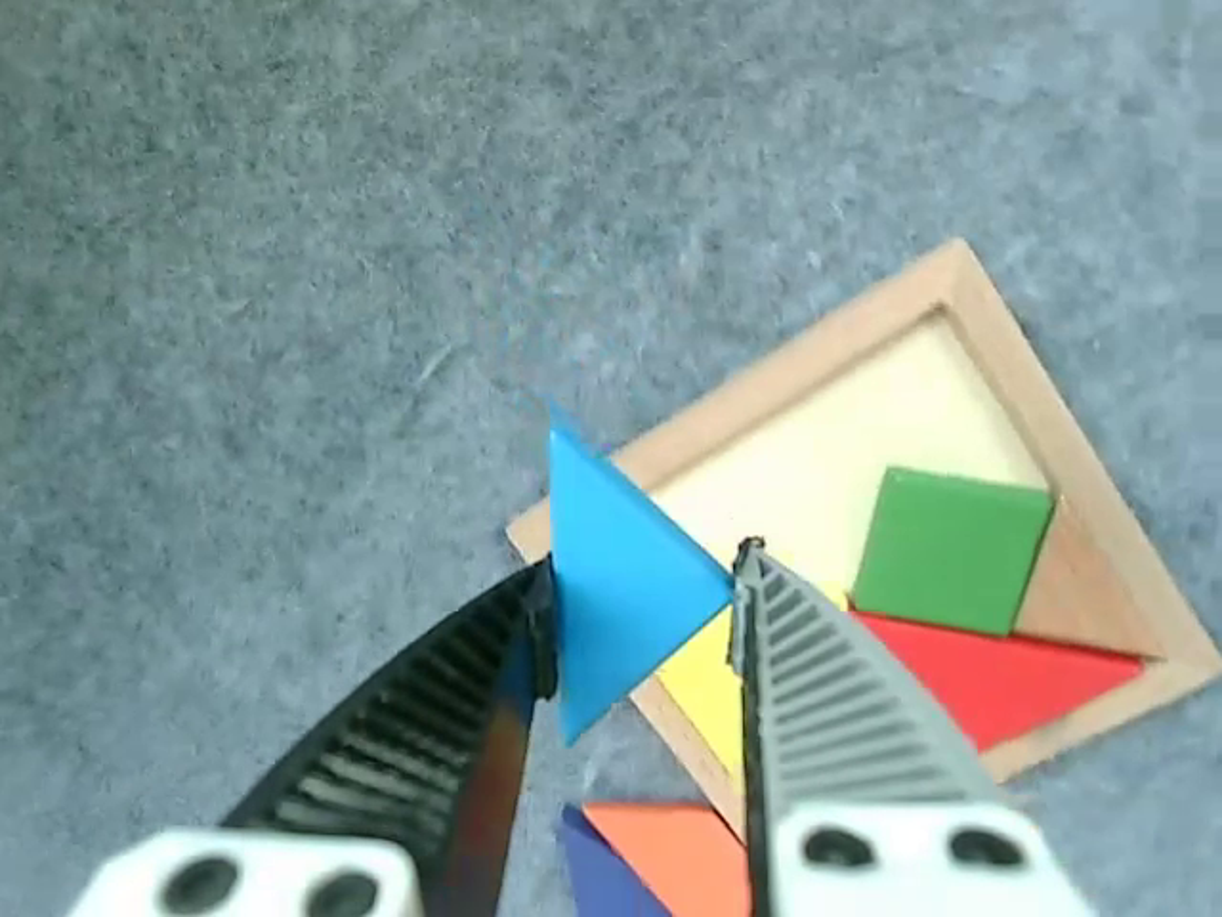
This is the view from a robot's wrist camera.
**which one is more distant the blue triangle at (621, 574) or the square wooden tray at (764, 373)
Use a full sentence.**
Comparing how far the blue triangle at (621, 574) and the square wooden tray at (764, 373) are from the camera, the farther is the square wooden tray.

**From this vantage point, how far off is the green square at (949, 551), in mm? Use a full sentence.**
The green square at (949, 551) lies at roughly 195 mm from the camera.

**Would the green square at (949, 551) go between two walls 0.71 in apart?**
No

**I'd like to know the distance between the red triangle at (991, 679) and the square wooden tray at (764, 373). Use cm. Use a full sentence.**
A string stretched from the red triangle at (991, 679) to the square wooden tray at (764, 373) would measure 8.9 cm.

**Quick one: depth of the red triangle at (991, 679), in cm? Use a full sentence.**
The red triangle at (991, 679) appears at a camera distance of 20.2 cm.

